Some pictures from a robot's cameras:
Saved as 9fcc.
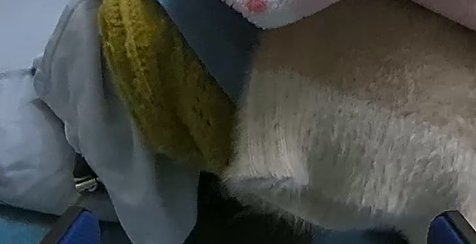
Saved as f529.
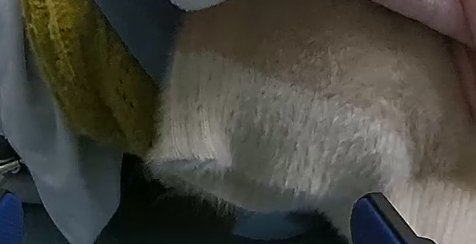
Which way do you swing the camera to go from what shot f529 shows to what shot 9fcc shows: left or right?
Left

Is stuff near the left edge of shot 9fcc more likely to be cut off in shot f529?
Yes

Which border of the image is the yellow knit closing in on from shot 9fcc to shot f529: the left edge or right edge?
Left edge

